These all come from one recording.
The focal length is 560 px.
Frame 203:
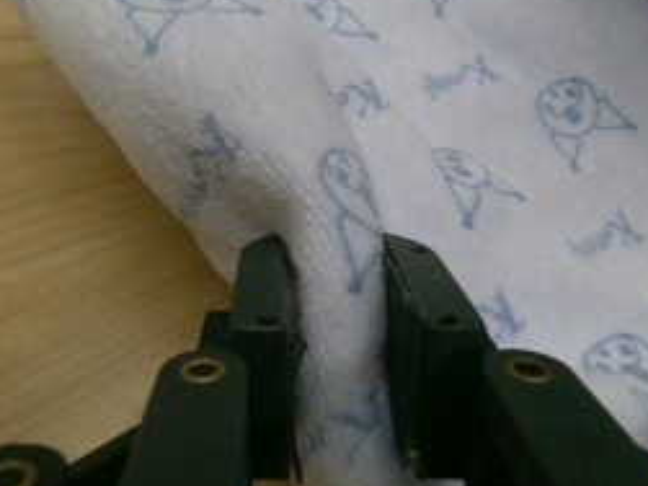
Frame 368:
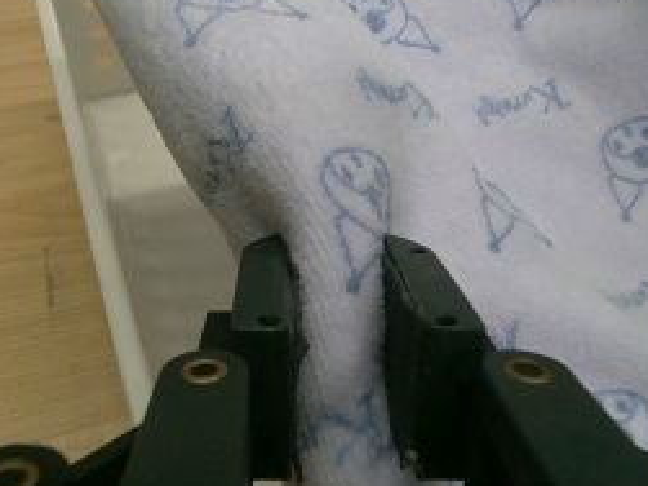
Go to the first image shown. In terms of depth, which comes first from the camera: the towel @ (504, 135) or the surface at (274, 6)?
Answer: surface at (274, 6)
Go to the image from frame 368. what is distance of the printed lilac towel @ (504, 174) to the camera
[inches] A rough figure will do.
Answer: 6
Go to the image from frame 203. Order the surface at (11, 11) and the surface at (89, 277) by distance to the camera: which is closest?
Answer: surface at (89, 277)
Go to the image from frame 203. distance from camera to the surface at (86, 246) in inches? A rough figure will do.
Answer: 5
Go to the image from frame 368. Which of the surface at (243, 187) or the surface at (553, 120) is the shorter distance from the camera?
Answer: surface at (243, 187)
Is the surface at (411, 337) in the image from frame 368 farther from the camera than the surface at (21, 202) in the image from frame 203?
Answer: no
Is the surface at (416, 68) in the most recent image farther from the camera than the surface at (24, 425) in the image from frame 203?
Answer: yes
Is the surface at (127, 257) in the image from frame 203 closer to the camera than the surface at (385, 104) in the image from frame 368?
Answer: no
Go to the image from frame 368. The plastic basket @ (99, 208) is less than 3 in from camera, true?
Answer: no
